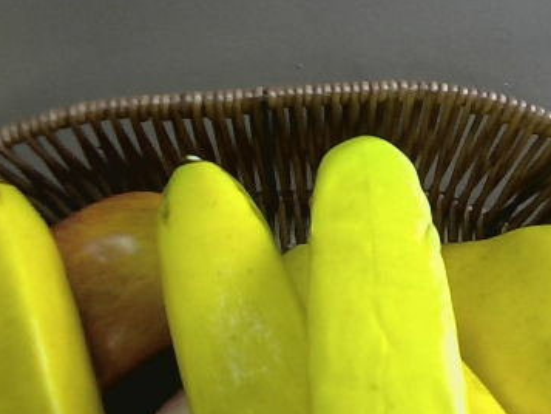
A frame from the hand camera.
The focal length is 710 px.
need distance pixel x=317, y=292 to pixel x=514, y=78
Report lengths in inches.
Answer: 7
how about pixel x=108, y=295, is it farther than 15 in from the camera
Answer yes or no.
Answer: No
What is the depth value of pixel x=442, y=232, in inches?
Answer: 11
